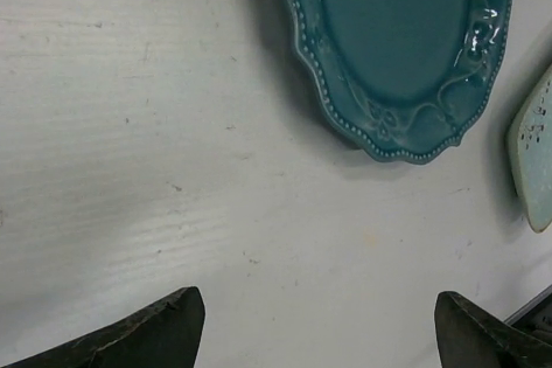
Input: What distance lies between the teal plate at [400, 53] and the tips of the gripper?
Output: approximately 18.7 cm
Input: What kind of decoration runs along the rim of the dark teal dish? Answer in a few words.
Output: A row of raised beads
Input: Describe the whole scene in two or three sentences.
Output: A dark teal plate with a scalloped edge sits on a scuffed white surface, partly cut off at the top of the photo. A pale green dish with dark spots is partly visible at the right edge. Two dark gripper fingers reach in from the bottom, and part of a black object shows in the lower right corner.
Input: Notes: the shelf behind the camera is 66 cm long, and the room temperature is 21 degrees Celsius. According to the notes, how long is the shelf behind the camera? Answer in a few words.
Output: 66 cm
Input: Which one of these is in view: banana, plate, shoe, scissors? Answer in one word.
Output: Plate
